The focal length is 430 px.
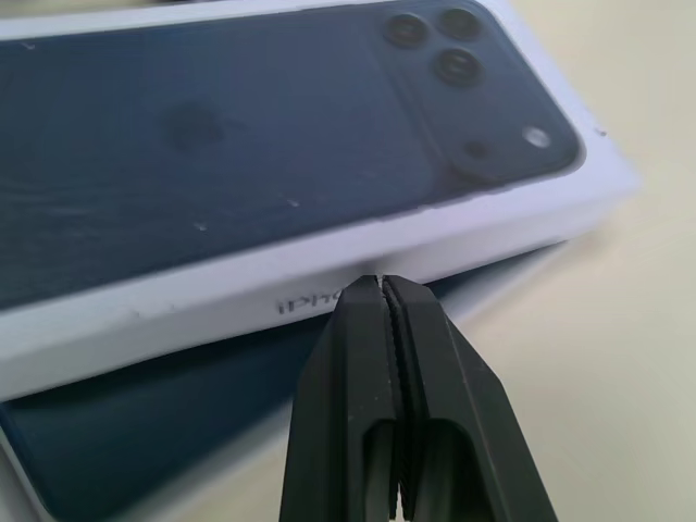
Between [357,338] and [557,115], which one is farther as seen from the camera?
[557,115]

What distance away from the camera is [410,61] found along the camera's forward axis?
0.379 feet

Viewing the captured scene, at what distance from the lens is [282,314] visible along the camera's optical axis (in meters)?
0.096

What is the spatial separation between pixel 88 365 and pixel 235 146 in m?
0.057

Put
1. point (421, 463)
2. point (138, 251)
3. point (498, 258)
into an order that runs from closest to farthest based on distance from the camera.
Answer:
point (421, 463) → point (138, 251) → point (498, 258)

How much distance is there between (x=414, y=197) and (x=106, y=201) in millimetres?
67

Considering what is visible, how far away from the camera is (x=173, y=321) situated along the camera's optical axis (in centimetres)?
8.4

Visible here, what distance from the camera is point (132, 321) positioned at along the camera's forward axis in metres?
0.080

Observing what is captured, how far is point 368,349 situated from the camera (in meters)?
0.067

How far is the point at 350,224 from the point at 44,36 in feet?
0.290

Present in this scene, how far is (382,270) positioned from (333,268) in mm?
13

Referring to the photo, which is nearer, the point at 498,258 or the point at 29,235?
the point at 29,235

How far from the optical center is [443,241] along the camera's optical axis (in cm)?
9.8

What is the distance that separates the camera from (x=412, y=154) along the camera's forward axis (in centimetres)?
10.4

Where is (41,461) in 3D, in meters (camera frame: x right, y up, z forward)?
(-0.064, -0.043, 0.090)

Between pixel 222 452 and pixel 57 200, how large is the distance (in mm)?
63

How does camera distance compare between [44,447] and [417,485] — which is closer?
[417,485]

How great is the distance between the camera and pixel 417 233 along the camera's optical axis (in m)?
0.096

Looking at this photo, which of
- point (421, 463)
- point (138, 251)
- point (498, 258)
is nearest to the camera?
point (421, 463)

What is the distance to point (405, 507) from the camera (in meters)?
0.066

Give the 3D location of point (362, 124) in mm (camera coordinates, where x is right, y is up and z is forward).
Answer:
(5, 33, 105)

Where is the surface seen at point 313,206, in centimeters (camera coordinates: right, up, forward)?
(-0.6, 1.2, 9.4)
